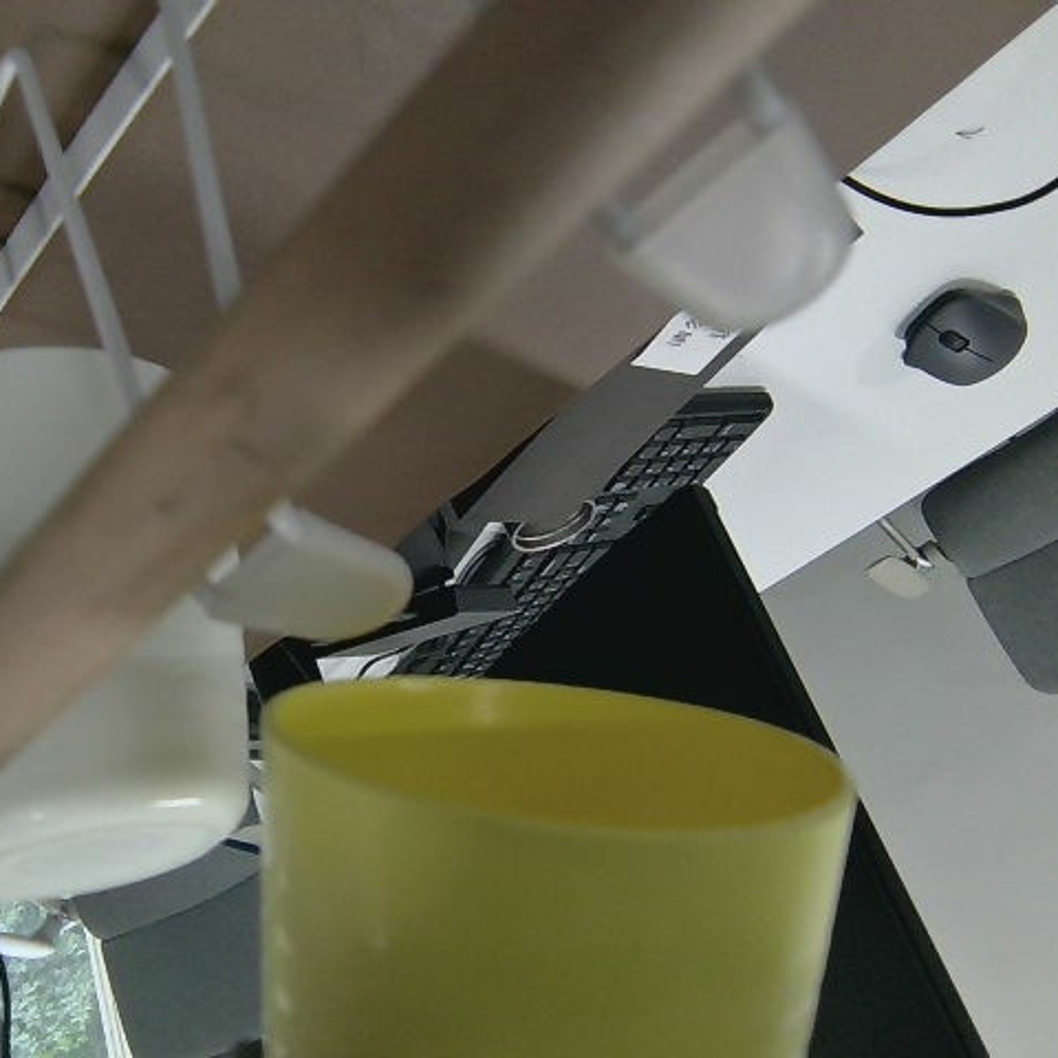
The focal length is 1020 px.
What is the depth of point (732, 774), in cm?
14.1
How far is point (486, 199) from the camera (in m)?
0.061
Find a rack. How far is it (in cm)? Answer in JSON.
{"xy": [556, 98], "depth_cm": 5.8}
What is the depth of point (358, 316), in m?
0.067
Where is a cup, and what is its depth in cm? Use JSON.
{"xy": [516, 869], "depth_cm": 8.4}
